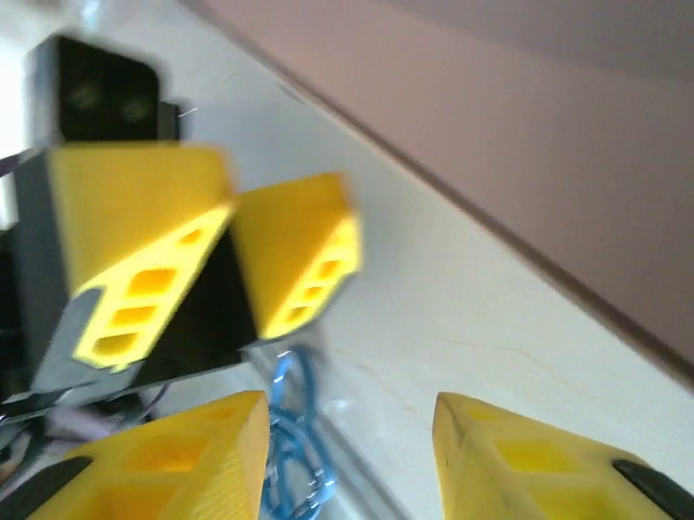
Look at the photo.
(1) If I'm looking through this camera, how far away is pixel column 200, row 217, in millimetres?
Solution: about 90 millimetres
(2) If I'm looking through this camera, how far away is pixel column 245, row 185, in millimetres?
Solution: about 265 millimetres
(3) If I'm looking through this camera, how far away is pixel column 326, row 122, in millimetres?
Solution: about 189 millimetres
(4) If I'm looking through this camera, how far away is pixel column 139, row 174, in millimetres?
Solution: about 91 millimetres
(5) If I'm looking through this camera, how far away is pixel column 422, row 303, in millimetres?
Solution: about 177 millimetres
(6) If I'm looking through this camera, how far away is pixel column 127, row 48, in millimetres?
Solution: about 357 millimetres
